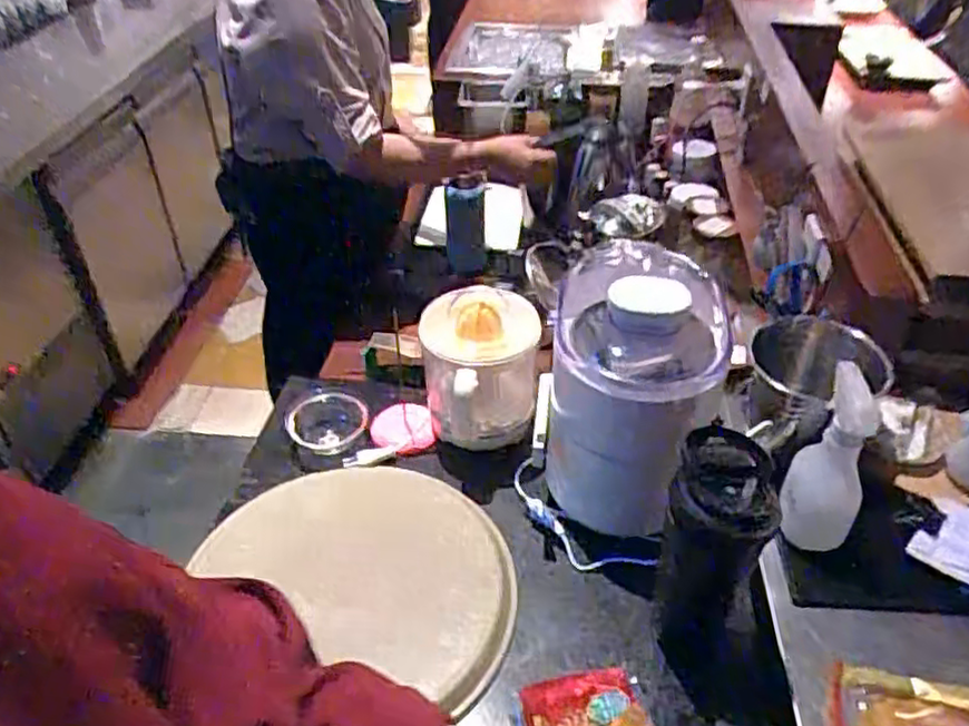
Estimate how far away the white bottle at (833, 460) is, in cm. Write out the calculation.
Edge pixels: (860, 369), (790, 544)
True size ≈ 19.3 cm
Size in the image = sqrt((860 - 790)^2 + (544 - 369)^2) = 188 px
Focal length ≈ 760 px
Distance from the camera = focal length * true size / size in the image = 760 * 19.3 / 188 = 78.0 cm
